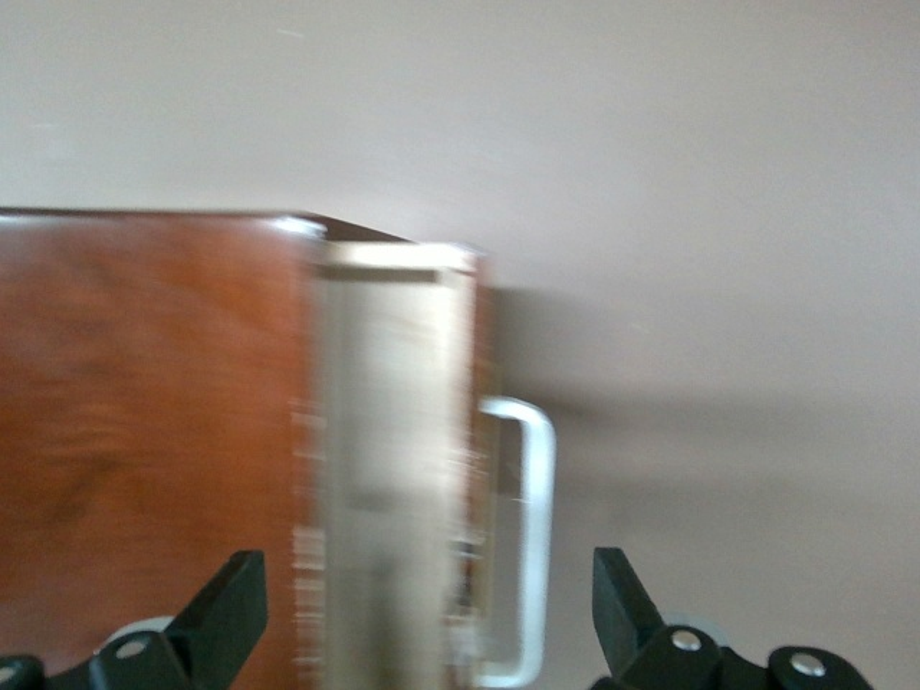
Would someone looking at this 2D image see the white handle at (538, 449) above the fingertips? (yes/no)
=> yes
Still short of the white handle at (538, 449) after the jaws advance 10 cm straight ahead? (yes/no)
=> yes
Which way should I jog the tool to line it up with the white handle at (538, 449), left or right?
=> right
